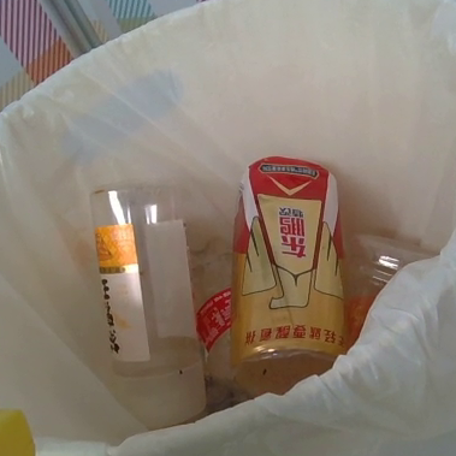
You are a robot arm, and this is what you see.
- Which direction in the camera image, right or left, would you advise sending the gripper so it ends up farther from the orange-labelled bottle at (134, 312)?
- right
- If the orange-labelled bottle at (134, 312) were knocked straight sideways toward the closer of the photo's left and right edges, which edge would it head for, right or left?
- left
